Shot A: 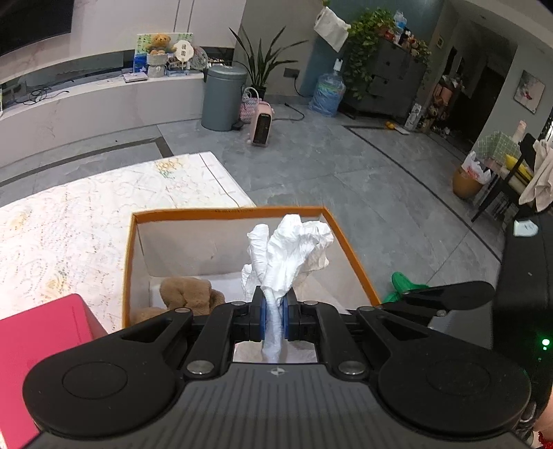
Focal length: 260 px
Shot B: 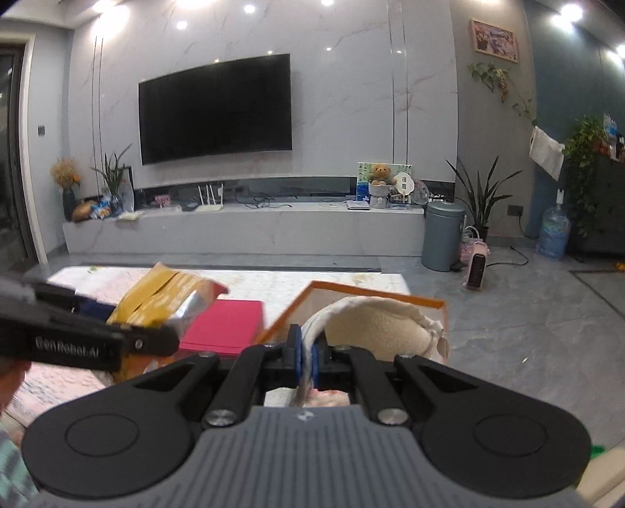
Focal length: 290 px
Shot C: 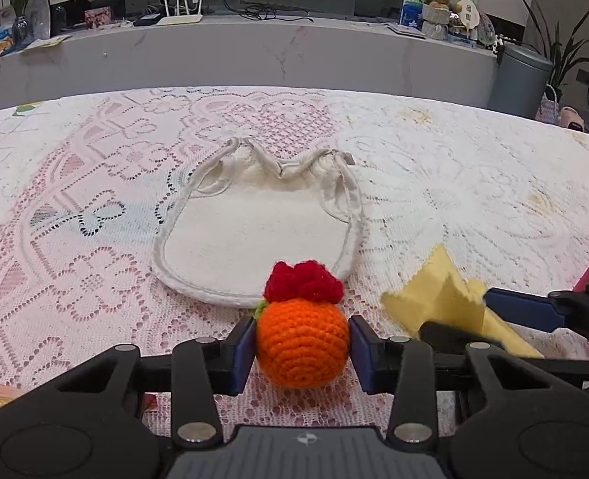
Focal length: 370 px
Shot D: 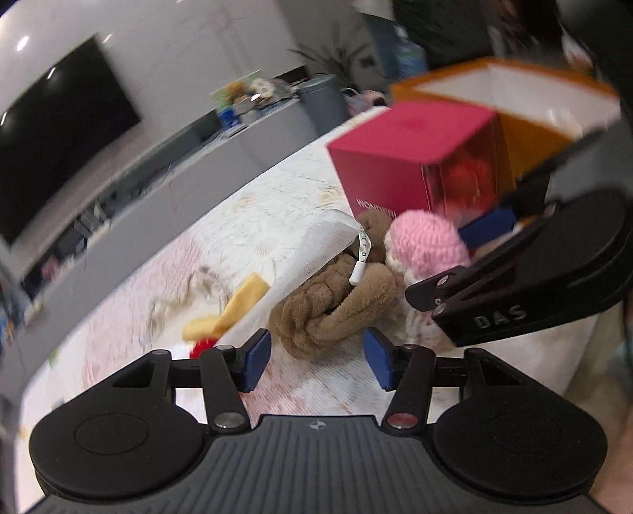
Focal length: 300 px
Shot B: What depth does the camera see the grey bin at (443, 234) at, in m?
Its depth is about 1.50 m.
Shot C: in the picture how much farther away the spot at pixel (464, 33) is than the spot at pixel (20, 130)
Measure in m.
Depth difference is 1.01 m.
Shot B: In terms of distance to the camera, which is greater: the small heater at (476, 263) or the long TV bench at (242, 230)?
The long TV bench sits farther back.
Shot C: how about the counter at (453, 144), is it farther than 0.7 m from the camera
nope
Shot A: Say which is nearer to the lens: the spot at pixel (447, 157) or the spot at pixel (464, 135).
The spot at pixel (447, 157), I think.
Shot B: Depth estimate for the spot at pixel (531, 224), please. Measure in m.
Roughly 1.84 m.
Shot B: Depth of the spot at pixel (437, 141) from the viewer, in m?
Roughly 1.67 m.
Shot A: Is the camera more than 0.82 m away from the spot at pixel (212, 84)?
yep
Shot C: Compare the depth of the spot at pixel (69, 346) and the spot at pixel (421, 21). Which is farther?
The spot at pixel (421, 21) is farther.
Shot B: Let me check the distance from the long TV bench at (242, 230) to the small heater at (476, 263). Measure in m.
Close to 1.37 m.
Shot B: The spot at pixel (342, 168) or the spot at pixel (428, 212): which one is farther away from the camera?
I think the spot at pixel (342, 168).
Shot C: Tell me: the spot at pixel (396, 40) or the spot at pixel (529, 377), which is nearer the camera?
Going with the spot at pixel (529, 377).
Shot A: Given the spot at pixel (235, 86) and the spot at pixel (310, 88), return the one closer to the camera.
The spot at pixel (235, 86) is nearer.
